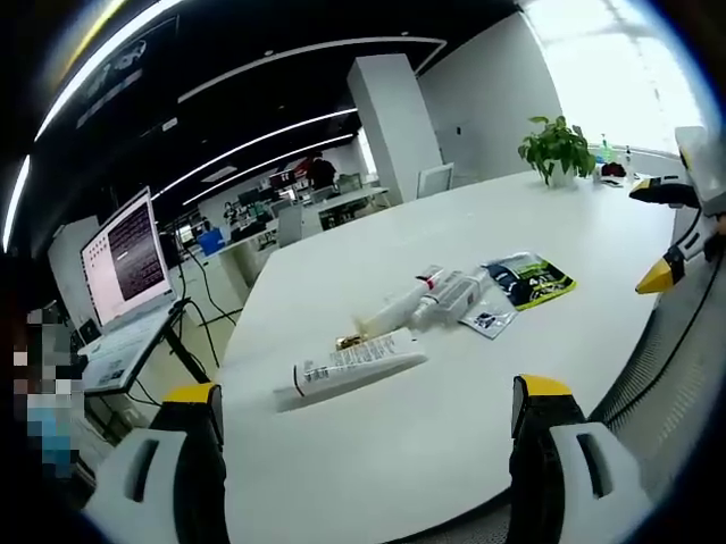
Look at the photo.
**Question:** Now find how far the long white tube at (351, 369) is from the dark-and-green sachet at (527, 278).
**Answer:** 11.7 inches

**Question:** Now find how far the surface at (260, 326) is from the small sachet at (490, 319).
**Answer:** 16.9 inches

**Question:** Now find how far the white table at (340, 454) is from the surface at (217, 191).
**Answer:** 243.3 inches

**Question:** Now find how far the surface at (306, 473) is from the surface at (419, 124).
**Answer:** 131.9 inches

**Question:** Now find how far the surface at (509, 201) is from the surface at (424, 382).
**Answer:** 30.9 inches

